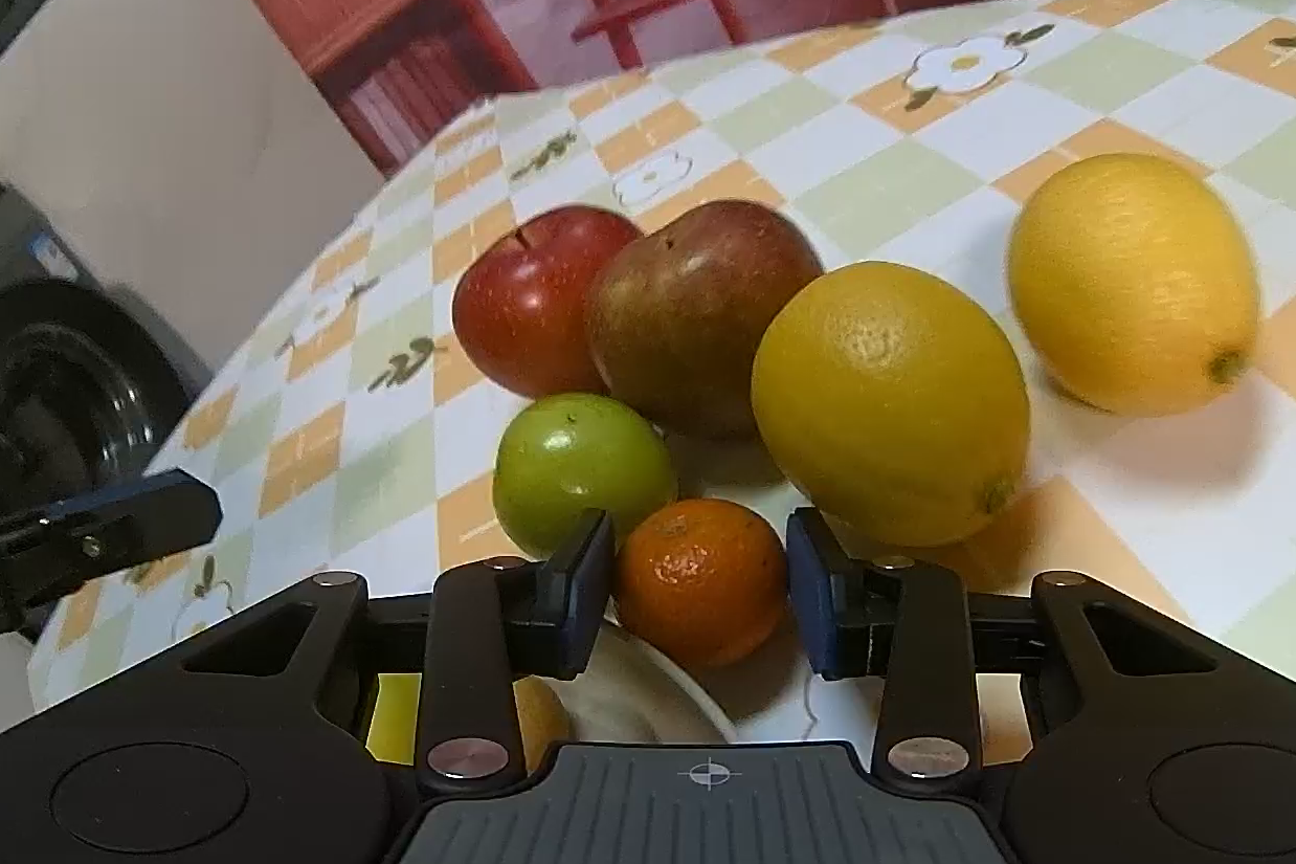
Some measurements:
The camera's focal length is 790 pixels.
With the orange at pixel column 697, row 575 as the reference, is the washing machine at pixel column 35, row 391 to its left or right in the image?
Left.

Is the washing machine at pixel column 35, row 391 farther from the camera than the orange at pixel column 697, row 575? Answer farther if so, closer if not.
Farther.

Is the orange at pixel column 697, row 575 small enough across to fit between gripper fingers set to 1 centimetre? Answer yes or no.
No.

